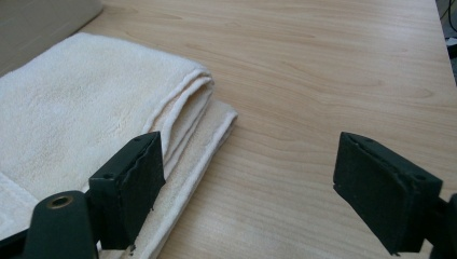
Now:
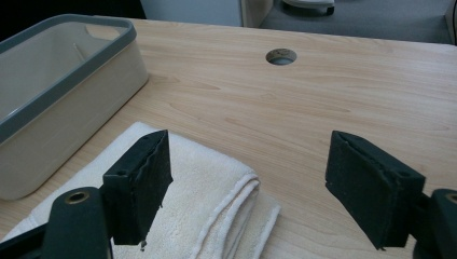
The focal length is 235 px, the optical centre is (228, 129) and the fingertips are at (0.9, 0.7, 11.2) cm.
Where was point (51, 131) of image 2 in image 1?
out of view
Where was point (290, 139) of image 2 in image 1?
[253, 61]
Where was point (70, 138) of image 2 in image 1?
[3, 57]
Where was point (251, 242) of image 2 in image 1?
[203, 140]
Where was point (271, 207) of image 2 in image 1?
[225, 112]
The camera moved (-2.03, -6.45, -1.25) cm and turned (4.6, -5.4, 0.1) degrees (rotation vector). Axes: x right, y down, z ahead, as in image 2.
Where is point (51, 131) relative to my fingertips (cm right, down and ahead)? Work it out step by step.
In image 1: out of view, so can't triangulate
Estimated depth ≈ 25.6 cm
Right of the camera ≈ -19.5 cm
Down from the camera ≈ 0.2 cm
Offset = (right, down, depth) - fingertips = (-19.5, 0.2, 25.6) - (0.9, 0.7, 11.2) = (-20.4, -0.5, 14.4) cm
Between the fingers? no
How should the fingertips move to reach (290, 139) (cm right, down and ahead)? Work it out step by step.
In image 1: (253, 61)
Lens distortion: small
With the camera's turn undone = (253, 61) rotated by (-4.6, 5.4, -0.1) degrees = (275, 80)
Disparity in y = 80 - 139 = -59 px
Pixels from centre = 80 - 129 = -49 px
Depth = (focal length · move down - pixels from centre · move ahead) / disparity = (235 · (-6.45) - (-49) · (-1.25)) / (-59) = (-1515.75 - 61.25) / (-59) = -1577 / (-59) = 26.7 cm
Right of the camera = (x - centre x) · depth / focal length = (290 - 228) · 26.7 / 235 = 7.0 cm
Down from the camera = (y - centre y) · depth / focal length = (139 - 129) · 26.7 / 235 = 1.1 cm
Offset = (right, down, depth) - fingertips = (7.0, 1.1, 26.7) - (0.9, 0.7, 11.2) = (6.1, 0.4, 15.5) cm
Between the fingers? no
